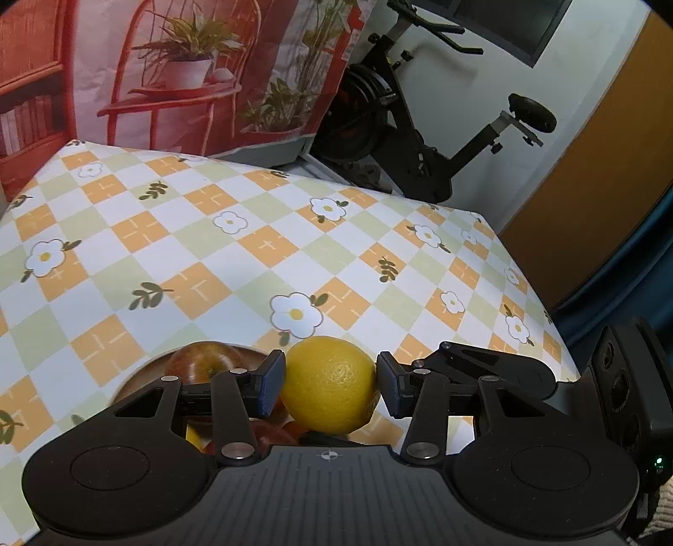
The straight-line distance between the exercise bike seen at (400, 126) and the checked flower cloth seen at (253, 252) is 1098 mm.
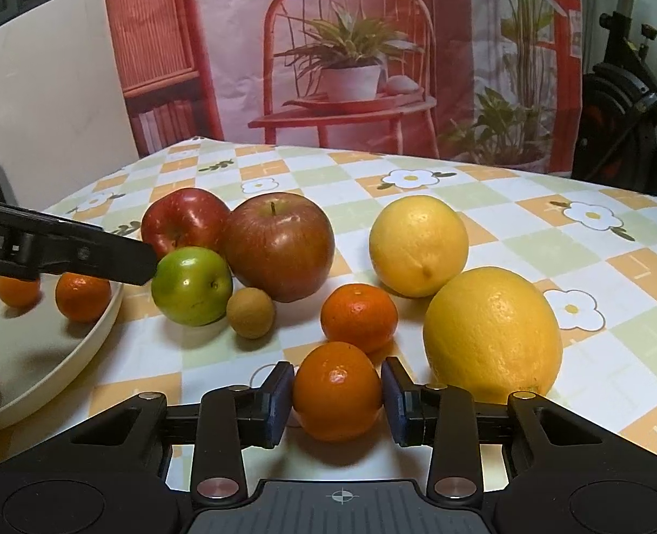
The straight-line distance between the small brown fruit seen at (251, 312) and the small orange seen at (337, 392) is 91 mm.
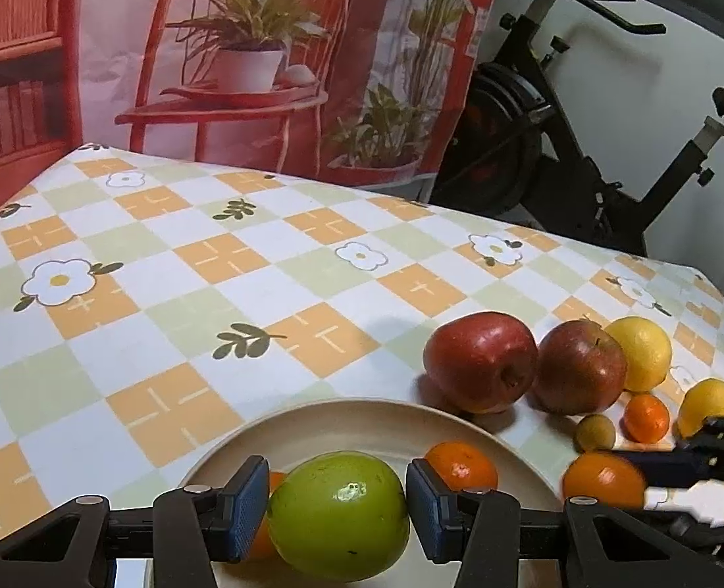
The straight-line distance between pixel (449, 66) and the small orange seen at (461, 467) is 1215 mm.
